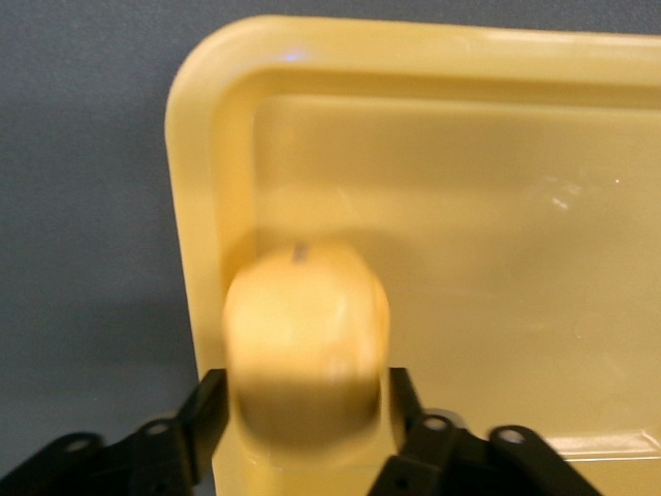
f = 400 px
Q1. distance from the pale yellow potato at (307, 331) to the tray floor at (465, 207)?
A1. 9.4 centimeters

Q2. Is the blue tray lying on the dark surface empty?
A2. The tray is yellow, not blue, and a rounded object is over it between your gripper fingers.

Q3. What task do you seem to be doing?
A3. Picking up or placing an object at a tray.

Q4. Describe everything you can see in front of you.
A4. A shiny yellow tray with rounded corners lies on a plain dark grey surface. A blurry, rounded yellow object is between your two black gripper fingers, over the left part of the tray. The rest of the visible tray looks empty, with a few bright reflections.

